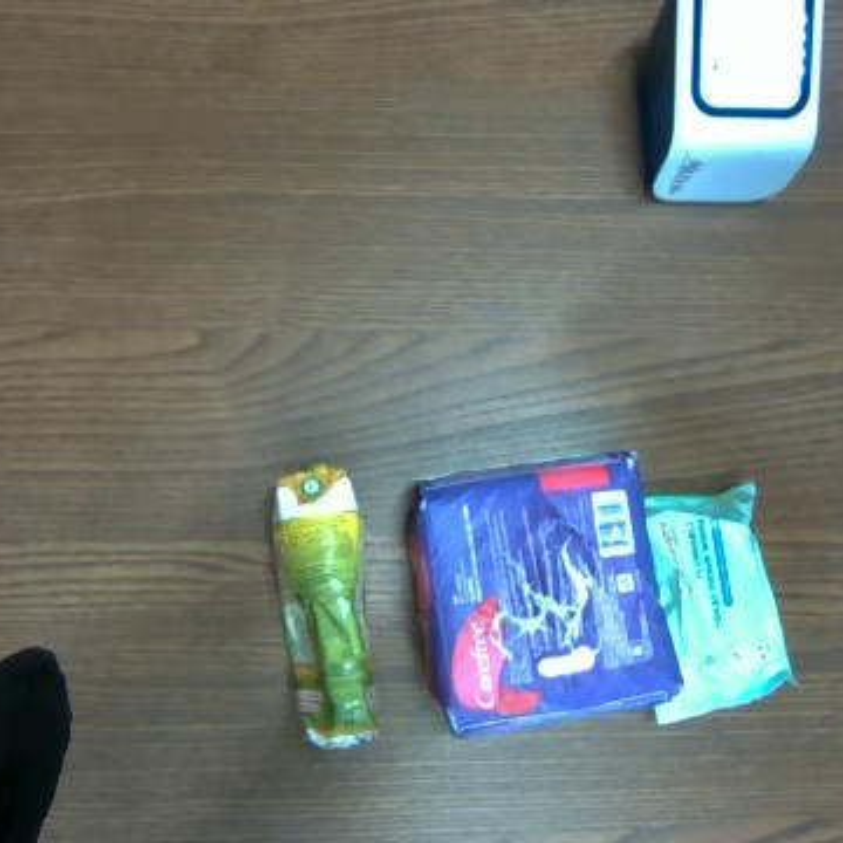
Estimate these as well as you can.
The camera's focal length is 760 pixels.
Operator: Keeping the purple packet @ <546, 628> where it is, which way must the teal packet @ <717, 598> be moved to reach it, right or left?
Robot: Left
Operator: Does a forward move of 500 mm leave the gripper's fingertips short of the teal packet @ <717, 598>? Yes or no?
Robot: No
